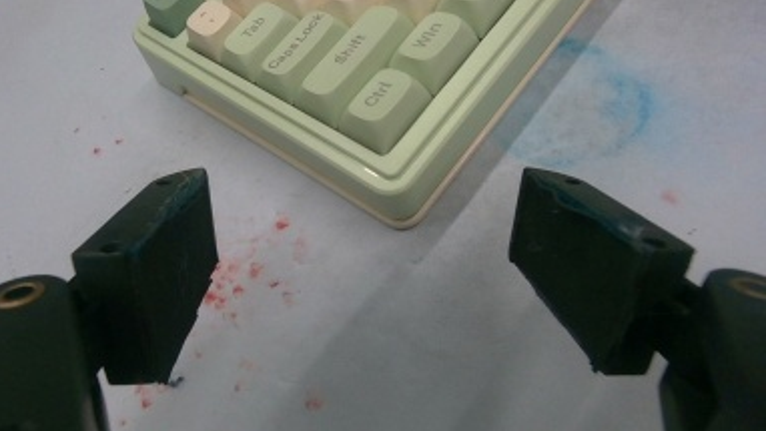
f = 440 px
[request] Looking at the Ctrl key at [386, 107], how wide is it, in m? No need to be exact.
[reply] 0.02 m
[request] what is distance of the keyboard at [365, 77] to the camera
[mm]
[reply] 128 mm
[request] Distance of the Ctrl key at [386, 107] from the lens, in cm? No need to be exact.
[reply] 12 cm
